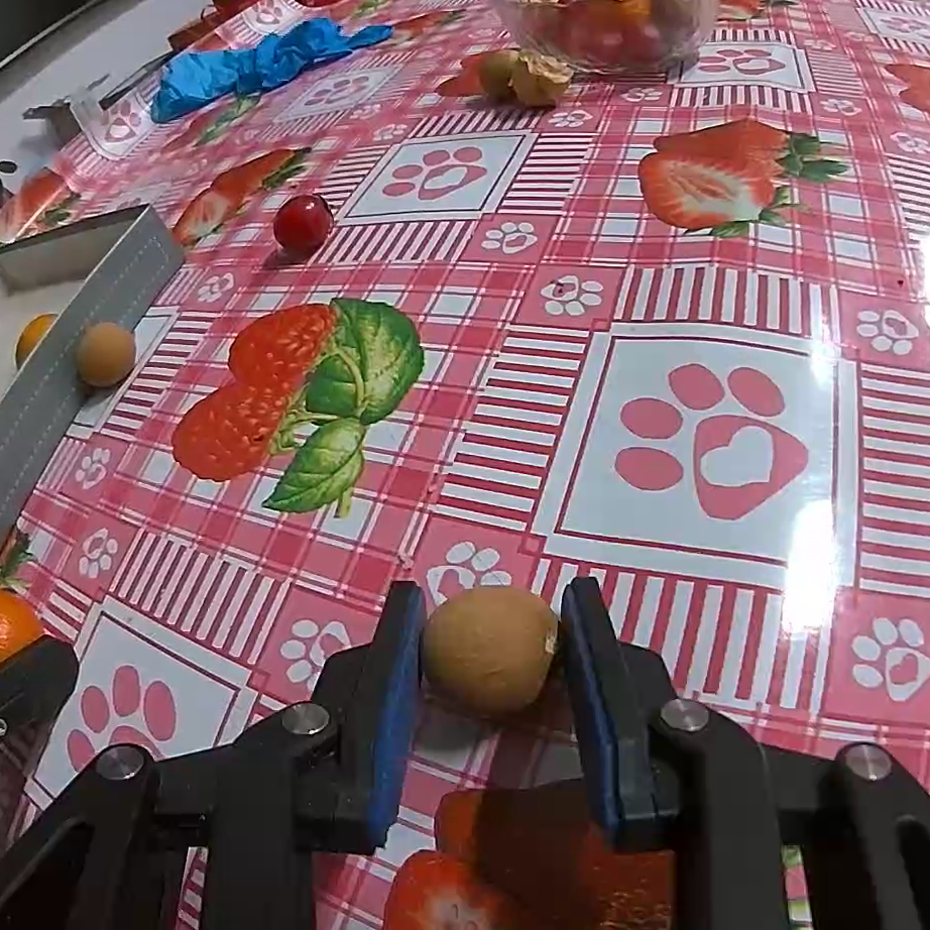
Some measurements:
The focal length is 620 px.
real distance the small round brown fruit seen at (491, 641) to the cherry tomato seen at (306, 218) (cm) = 19
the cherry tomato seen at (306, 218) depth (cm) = 23
